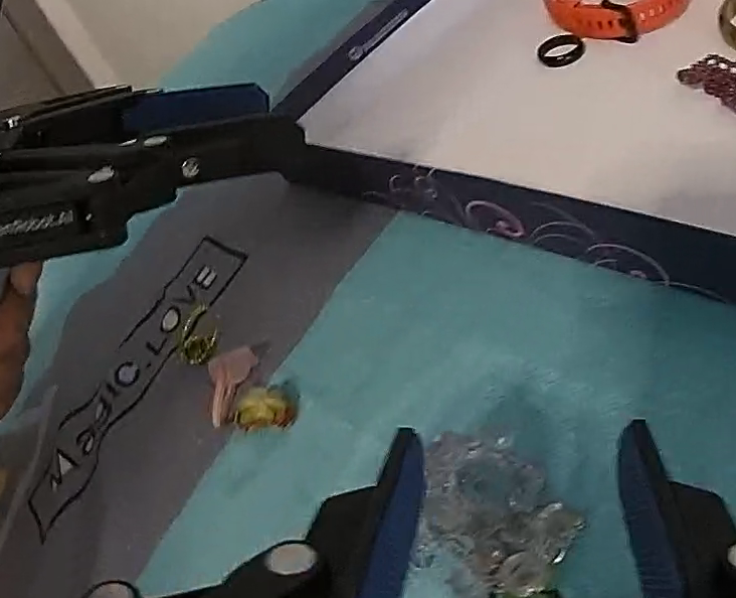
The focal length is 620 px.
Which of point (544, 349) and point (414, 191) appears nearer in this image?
point (544, 349)

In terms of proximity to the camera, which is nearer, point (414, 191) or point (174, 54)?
point (414, 191)

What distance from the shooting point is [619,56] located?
23.5 cm

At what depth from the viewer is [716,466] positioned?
126 millimetres

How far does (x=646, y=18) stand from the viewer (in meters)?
0.23

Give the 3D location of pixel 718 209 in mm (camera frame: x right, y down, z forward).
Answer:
(107, -28, 167)

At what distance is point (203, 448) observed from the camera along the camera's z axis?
21.7 centimetres

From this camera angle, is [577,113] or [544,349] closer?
[544,349]

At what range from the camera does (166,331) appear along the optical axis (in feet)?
0.90

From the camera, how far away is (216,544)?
18.8cm

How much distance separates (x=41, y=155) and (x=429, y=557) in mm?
154

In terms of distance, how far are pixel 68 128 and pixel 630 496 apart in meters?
0.22

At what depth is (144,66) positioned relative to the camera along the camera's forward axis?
3.835 feet

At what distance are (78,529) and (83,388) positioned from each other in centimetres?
7.7

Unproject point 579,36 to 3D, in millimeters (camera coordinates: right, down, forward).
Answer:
(94, -124, 258)

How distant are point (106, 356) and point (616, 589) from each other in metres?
0.25

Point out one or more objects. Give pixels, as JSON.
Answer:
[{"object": "clear crystal bracelet", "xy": [499, 507]}]

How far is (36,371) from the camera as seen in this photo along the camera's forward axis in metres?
0.32
